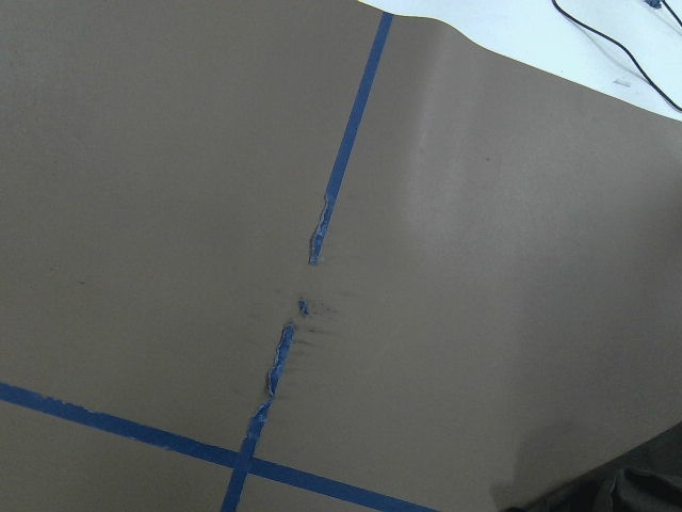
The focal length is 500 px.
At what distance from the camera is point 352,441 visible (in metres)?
0.341

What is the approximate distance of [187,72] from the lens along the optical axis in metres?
0.405

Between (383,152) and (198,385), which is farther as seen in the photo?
(383,152)

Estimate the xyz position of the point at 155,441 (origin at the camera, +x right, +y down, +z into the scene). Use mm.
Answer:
(-120, 117, 319)

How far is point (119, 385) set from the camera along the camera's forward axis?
1.069ft

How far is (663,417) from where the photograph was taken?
15.26 inches

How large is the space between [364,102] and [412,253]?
0.139 metres

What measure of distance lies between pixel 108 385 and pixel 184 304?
0.232 ft

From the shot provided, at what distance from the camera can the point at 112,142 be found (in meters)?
0.376

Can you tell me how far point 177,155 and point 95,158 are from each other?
0.193 feet

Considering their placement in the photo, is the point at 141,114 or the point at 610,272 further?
the point at 610,272

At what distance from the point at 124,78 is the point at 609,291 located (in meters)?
0.432

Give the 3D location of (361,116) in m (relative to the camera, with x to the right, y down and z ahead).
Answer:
(0.017, -0.121, 0.422)

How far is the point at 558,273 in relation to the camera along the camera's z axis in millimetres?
410

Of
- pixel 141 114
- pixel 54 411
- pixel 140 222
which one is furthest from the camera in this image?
pixel 141 114

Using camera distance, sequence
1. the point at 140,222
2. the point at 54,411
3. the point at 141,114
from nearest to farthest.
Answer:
the point at 54,411, the point at 140,222, the point at 141,114

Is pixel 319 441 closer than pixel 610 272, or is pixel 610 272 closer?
pixel 319 441

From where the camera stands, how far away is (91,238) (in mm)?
351

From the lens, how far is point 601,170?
450 mm

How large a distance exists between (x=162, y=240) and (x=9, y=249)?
0.331 feet

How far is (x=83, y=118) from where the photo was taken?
37.7 centimetres

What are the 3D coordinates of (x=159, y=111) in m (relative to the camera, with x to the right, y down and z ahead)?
(-0.143, -0.116, 0.390)

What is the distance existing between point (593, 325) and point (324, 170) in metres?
0.251
